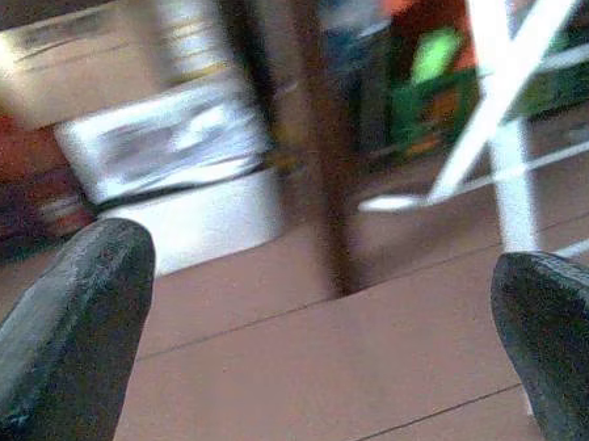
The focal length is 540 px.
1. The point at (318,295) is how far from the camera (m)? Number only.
1.011
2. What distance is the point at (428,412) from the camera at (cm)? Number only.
81.8
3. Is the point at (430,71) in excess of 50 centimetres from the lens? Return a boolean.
True
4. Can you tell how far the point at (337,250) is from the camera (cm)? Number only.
93.3
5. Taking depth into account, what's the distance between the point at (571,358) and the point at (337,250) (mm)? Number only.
856
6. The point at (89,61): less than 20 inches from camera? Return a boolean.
False
